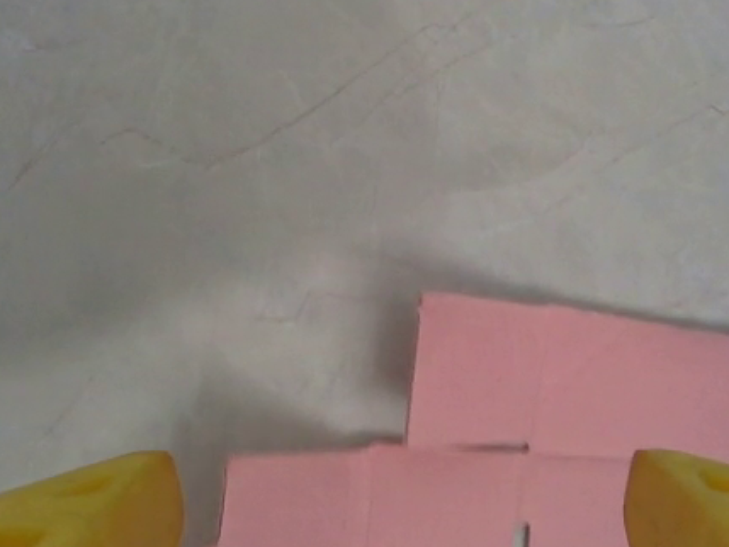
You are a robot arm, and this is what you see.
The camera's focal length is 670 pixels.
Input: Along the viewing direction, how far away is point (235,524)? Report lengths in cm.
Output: about 14.8 cm
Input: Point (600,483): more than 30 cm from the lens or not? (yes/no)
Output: no
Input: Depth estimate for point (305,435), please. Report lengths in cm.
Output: about 15.5 cm
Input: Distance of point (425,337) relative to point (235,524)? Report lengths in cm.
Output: about 6.1 cm
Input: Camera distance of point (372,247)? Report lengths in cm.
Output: about 16.5 cm
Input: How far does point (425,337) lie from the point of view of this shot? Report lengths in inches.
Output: about 6.6 in
